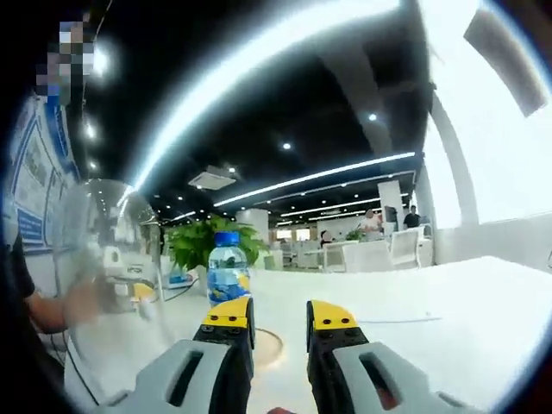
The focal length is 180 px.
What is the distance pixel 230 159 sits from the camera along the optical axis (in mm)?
3626

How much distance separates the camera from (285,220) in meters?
5.58

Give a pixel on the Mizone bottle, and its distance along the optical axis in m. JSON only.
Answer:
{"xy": [226, 266], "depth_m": 0.254}

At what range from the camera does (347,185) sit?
16.263 feet

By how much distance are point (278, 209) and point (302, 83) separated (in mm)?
4064

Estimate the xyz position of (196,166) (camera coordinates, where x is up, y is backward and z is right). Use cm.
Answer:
(102.4, -360.2, -192.5)

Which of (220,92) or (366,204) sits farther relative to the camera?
(366,204)

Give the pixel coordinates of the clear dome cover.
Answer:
(108, 266)

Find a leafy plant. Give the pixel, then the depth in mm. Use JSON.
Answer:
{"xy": [203, 246], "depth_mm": 556}

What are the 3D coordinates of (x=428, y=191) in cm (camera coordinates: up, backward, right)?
(51.0, -345.3, 357.8)

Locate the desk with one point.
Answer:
(448, 318)

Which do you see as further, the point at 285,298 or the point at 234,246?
the point at 285,298

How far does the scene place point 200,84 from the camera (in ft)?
5.80

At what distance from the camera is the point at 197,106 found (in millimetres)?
2097

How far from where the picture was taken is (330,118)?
2706 mm

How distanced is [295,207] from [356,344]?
5639 millimetres

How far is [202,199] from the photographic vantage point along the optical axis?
16.754ft

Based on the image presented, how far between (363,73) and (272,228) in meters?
4.69

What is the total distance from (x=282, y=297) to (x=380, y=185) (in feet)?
16.77

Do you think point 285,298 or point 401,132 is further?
point 401,132

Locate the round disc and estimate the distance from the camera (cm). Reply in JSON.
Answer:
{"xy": [263, 344], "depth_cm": 26.4}

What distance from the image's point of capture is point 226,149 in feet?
10.78
